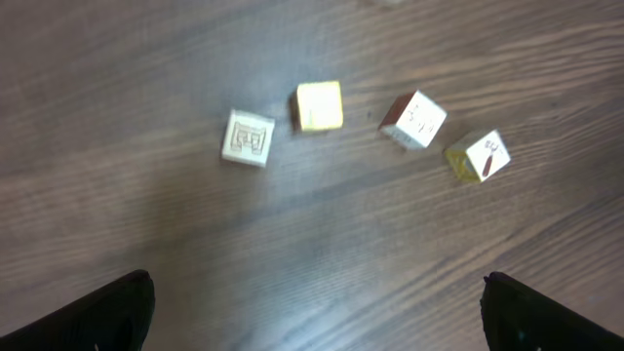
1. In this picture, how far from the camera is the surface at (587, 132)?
29.6 cm
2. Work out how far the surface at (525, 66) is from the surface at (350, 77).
16.3 cm
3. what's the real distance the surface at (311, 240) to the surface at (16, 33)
24.4 cm
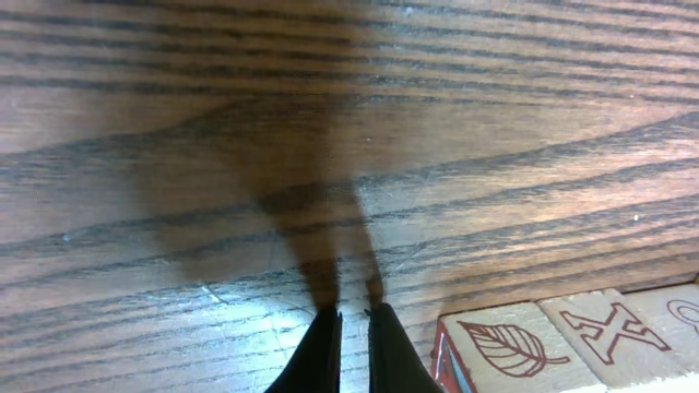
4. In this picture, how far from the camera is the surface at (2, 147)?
6.3 cm
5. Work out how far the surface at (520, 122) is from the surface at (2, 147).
10.1 cm
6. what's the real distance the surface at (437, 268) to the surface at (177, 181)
6.6 cm
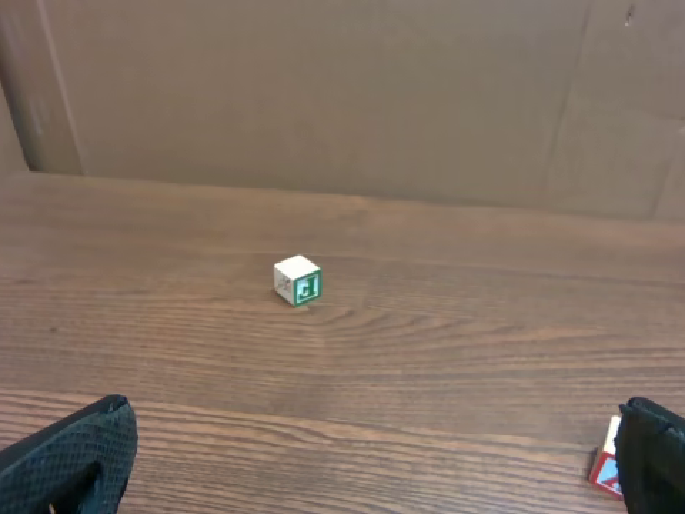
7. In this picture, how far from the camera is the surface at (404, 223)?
55.4 cm
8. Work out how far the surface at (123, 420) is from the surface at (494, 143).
56.2 cm
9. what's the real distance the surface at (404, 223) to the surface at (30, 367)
38.4 cm
